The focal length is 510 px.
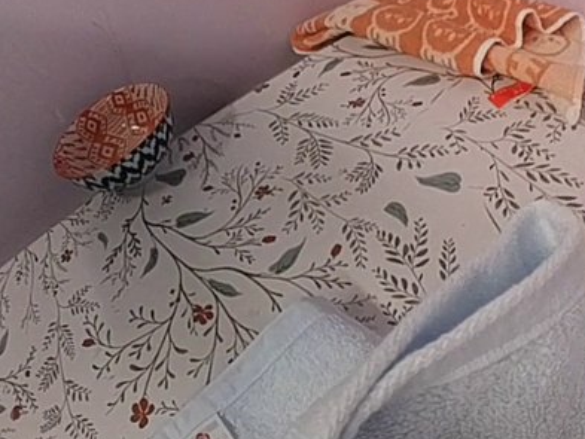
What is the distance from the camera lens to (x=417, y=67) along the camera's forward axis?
1.392 ft

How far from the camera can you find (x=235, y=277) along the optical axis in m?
0.337

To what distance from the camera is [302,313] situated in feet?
0.837

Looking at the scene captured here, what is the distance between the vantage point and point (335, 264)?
31.9cm

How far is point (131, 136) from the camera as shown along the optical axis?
18.24 inches

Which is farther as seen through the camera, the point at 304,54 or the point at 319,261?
the point at 304,54

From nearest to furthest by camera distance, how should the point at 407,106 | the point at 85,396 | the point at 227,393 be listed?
1. the point at 227,393
2. the point at 85,396
3. the point at 407,106

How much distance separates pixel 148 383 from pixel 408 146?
0.246 metres

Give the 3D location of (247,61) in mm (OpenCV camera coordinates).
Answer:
(-48, -173, 537)

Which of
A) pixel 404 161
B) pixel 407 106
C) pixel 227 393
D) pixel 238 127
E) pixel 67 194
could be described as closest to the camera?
pixel 227 393

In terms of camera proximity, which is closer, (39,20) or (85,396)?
(85,396)

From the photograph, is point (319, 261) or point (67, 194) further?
point (67, 194)

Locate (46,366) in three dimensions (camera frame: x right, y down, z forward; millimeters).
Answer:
(-183, 107, 336)

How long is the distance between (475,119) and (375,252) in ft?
0.454

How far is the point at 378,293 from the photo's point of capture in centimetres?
29.5

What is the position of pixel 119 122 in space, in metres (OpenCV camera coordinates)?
(-0.164, -0.095, 0.463)

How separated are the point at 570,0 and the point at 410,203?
0.273 m

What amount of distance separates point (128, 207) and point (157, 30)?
18.2 centimetres

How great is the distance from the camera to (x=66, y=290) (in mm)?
382

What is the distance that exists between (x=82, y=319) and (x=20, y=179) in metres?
0.197

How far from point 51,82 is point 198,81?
155 millimetres

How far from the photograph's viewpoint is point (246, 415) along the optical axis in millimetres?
260

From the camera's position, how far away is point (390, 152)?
0.367 m
